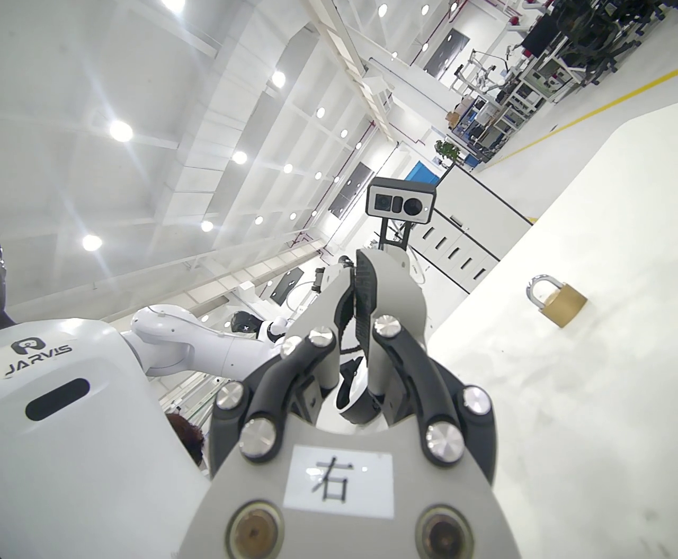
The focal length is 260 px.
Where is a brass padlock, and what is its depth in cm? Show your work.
Position in the image: (565, 301)
Endpoints: (541, 313), (564, 283)
Size in pixels = √((564 − 541)² + (313 − 283)²) = 38 px
Actual size ≈ 4.2 cm
Depth = focal length × actual size / size in pixels = 260 × 4.2 / 38 = 28.7 cm
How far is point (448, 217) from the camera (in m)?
1.917
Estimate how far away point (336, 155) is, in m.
6.026
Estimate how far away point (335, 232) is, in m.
6.600
